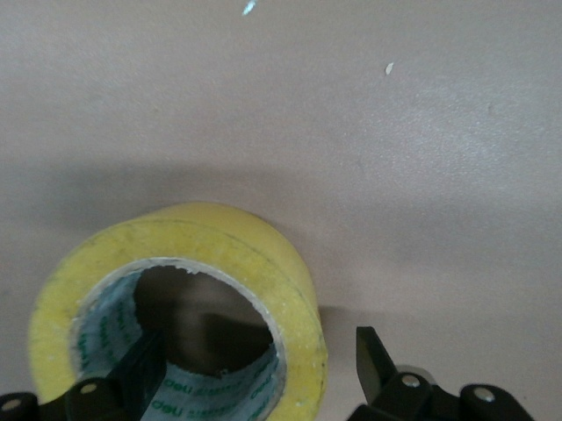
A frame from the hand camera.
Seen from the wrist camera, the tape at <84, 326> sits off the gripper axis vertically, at 0.02m up.
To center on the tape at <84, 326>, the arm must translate left.
